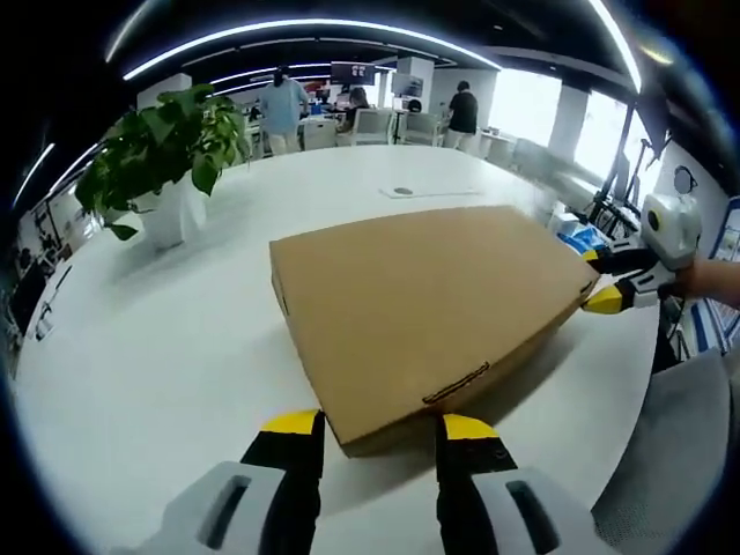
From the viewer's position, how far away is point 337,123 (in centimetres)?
229.0

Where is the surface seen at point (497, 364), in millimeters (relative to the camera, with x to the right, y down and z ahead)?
(60, 32, 112)

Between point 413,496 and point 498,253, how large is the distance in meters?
0.195

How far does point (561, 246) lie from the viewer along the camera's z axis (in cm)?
20.4

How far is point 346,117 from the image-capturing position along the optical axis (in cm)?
213.3

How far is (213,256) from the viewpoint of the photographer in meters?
0.307

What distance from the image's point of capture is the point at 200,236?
1.145 feet

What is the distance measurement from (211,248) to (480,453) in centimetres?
43.0

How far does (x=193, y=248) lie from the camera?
32.3 cm

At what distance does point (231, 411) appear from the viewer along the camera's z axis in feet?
0.537

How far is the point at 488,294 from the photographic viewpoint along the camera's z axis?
14.0 centimetres

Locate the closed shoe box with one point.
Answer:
(428, 305)

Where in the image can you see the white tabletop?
[150, 347]

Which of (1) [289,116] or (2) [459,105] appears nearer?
(1) [289,116]

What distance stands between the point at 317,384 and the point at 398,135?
3.483 meters

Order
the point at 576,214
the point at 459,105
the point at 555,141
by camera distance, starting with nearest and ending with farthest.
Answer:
the point at 576,214
the point at 459,105
the point at 555,141

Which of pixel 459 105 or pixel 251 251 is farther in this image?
pixel 459 105

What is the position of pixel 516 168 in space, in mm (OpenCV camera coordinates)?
(2379, -2355, 3347)

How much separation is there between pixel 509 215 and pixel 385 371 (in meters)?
0.227
